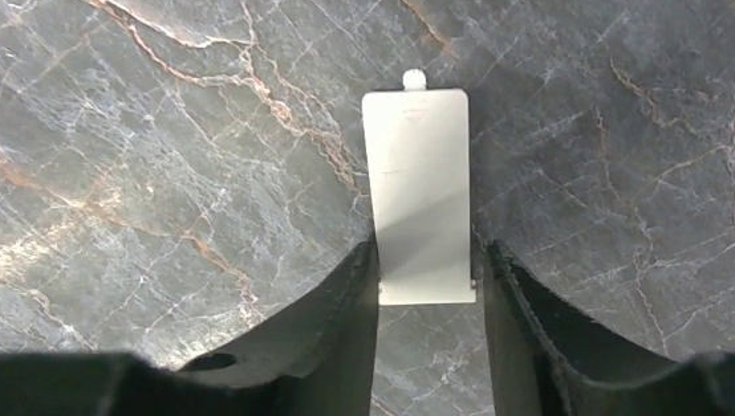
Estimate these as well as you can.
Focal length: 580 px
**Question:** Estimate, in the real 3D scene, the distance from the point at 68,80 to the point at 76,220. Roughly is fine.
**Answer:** About 4 cm, straight-line.

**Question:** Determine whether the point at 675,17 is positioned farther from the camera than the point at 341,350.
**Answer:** Yes.

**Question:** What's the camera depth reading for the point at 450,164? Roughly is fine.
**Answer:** Looks like 14 cm.

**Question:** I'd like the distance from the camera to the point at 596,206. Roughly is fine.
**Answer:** Approximately 14 cm.

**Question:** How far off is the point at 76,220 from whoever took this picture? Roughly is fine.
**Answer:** Somewhere near 16 cm.

